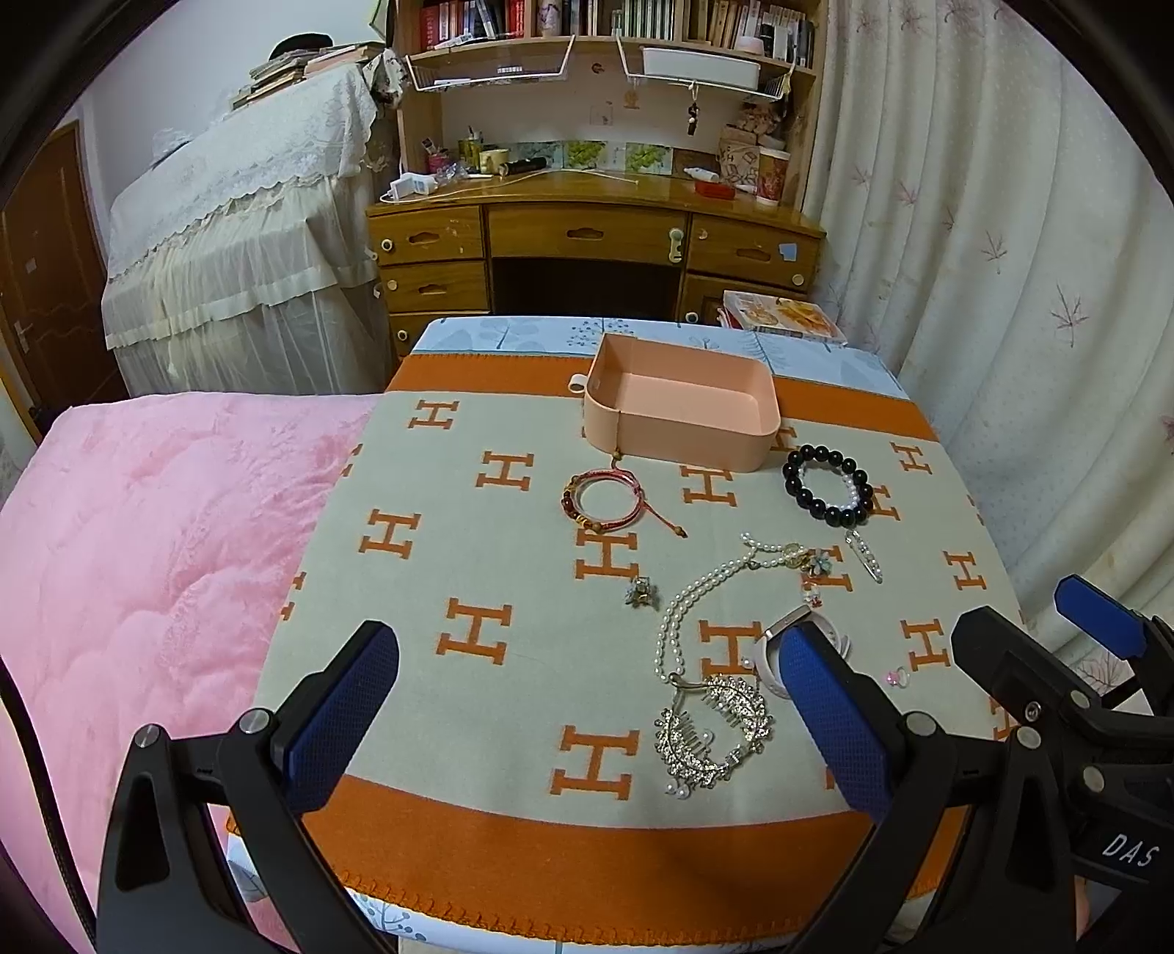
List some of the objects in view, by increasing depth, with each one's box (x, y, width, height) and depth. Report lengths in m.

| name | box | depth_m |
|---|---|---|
| pearl necklace | [655, 533, 172, 266] | 0.236 |
| silver hair clip | [655, 673, 118, 126] | 0.236 |
| small flower hair claw | [809, 550, 24, 27] | 0.323 |
| silver hair clip | [845, 528, 38, 56] | 0.341 |
| black bead bracelet | [782, 445, 93, 83] | 0.356 |
| red string bracelet | [561, 464, 126, 74] | 0.362 |
| pink storage box | [572, 334, 209, 138] | 0.445 |
| wooden desk | [368, 172, 457, 185] | 1.020 |

